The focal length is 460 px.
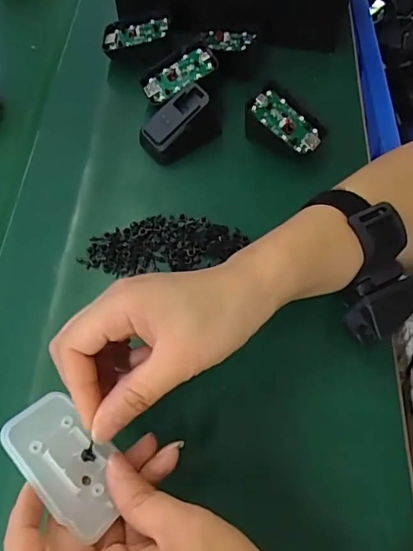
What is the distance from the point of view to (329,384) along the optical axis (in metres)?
0.31

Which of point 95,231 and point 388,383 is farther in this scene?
point 95,231

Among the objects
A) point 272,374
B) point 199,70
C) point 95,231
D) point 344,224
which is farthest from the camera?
point 199,70

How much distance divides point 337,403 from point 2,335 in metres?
0.24

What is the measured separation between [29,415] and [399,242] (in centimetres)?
24.0

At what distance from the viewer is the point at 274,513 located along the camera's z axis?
29.6cm

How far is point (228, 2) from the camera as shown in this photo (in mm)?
565

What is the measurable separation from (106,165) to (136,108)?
61 mm

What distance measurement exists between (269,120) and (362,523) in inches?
11.72

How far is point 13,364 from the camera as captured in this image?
31.9 centimetres

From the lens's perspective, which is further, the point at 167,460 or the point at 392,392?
the point at 392,392

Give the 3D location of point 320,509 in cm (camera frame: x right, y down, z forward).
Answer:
(7.1, 14.7, 29.5)

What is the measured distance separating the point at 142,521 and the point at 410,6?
2.404 feet

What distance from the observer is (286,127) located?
0.38m

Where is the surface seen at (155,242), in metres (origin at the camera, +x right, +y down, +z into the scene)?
(-0.040, -0.026, 0.359)

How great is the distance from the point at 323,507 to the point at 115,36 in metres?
0.43

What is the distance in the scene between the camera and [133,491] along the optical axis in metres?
0.23

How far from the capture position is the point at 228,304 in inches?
9.49

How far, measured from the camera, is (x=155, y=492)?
0.23m

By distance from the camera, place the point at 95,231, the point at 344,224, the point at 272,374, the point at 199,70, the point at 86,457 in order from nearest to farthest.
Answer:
the point at 86,457
the point at 344,224
the point at 272,374
the point at 95,231
the point at 199,70

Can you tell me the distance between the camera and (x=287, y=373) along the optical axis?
1.035 feet

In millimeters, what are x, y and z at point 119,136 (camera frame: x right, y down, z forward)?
(-78, -125, 410)

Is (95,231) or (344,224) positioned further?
(95,231)
